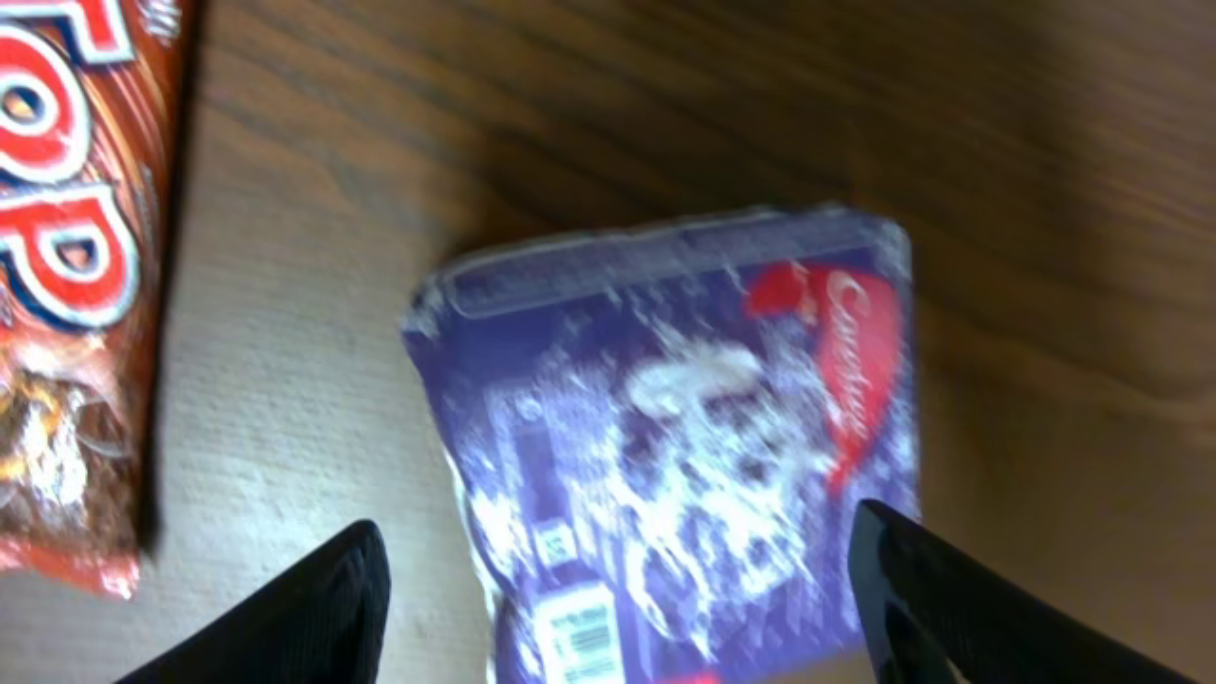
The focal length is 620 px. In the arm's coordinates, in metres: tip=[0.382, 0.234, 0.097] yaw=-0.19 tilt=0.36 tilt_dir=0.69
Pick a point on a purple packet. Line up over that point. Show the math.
Purple packet: pixel (665, 367)
Spot straight below the gripper: (558, 472)
Offset right in the image ≈ 0.023 m
Offset up in the image ≈ 0.022 m
Image right, in the arm's axes = (cos(yaw), sin(yaw)) = (cos(-0.19), sin(-0.19)) = (0.982, -0.189)
Image up, in the arm's axes = (-sin(yaw), cos(yaw)) = (0.189, 0.982)
Move = offset right × image right + offset up × image up = 0.023 × (0.982, -0.189) + 0.022 × (0.189, 0.982) = (0.027, 0.017) m
Target = tip + move = (0.382, 0.234) + (0.027, 0.017) = (0.409, 0.251) m
Distance to move = √(0.027² + 0.017²) = 0.032 m
Already lined up (within 0.02 m)? 0.032 ≥ 0.02, so no
